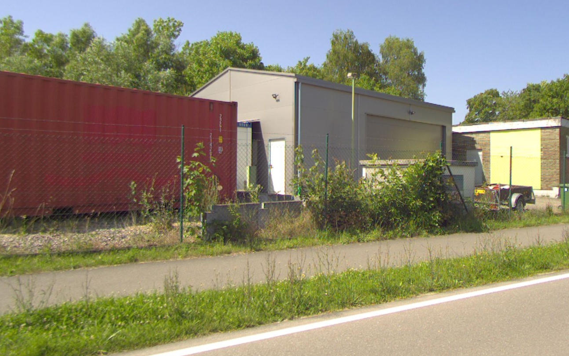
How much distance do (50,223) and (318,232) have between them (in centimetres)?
486

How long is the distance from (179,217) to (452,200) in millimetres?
6778

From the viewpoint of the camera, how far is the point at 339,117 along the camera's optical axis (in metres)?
18.0

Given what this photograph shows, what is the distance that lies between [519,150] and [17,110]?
73.4ft

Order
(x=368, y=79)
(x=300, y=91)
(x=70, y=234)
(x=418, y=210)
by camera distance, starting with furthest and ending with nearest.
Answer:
(x=368, y=79) > (x=300, y=91) > (x=418, y=210) > (x=70, y=234)

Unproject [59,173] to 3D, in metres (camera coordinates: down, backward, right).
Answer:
(-0.09, -8.74, -4.40)

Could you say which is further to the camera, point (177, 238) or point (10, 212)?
point (10, 212)

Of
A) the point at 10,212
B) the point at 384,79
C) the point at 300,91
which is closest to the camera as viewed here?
the point at 10,212

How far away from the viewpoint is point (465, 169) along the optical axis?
11.7 m

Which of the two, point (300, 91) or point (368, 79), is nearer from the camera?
point (300, 91)

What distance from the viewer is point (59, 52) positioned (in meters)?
40.8

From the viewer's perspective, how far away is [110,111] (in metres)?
9.31

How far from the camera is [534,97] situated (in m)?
65.2

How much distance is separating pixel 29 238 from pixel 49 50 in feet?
129

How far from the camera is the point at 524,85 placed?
64252mm

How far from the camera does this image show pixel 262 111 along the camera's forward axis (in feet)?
57.7

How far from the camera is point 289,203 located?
941cm

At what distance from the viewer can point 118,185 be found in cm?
951

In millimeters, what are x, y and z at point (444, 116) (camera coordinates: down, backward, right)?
(-3356, -24094, 9182)

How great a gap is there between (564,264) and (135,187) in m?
8.33

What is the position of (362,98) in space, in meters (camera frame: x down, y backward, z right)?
(-3.38, -18.95, 3.48)

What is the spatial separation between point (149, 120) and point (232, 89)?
10123mm
